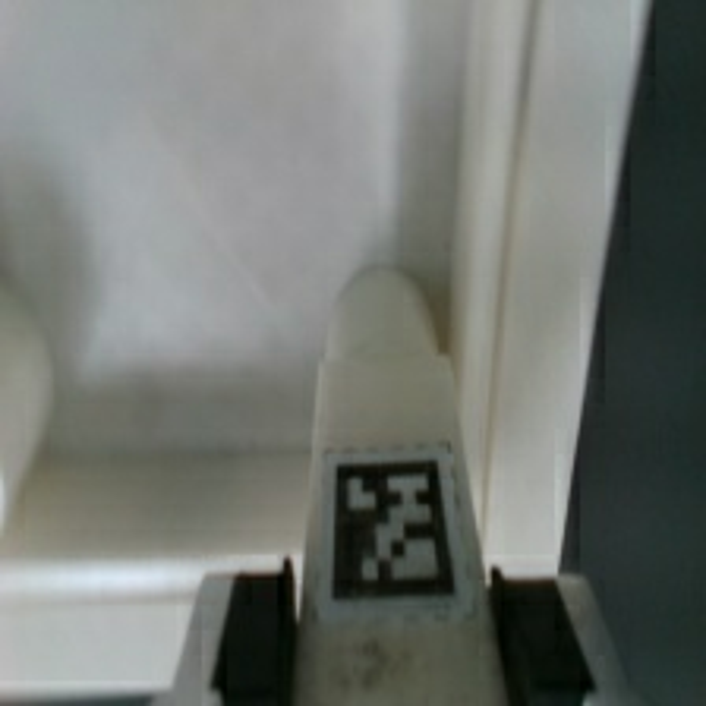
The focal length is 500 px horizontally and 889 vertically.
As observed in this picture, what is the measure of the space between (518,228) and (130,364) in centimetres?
11.1

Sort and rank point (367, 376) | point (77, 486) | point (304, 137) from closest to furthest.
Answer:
point (367, 376) → point (304, 137) → point (77, 486)

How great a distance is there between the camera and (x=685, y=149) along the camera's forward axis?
132mm

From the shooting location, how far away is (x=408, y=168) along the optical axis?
13.1cm

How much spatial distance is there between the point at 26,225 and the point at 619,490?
18.3 cm

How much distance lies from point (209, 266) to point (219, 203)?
0.037 ft

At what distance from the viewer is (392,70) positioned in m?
0.124

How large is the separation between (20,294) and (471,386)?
0.126 m

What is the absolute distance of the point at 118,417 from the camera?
0.153 meters

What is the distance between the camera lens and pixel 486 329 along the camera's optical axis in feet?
0.379

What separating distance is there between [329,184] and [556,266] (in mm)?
58

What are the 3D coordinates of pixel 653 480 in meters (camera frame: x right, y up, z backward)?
(0.096, -0.024, -0.162)

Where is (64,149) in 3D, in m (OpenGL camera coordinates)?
(-0.076, 0.029, -0.130)

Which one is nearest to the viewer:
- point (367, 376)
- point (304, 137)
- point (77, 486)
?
point (367, 376)

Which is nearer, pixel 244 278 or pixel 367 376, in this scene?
pixel 367 376

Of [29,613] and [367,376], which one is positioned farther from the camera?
[29,613]

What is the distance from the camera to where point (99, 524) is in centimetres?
14.7

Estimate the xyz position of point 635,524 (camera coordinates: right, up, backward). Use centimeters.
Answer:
(9.3, -3.3, -16.8)

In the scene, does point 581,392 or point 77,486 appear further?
point 77,486

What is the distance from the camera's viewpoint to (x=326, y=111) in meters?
0.127

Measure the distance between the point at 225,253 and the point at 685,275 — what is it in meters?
0.130

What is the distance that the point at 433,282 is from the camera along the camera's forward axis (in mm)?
140

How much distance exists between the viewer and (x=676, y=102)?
0.421 feet
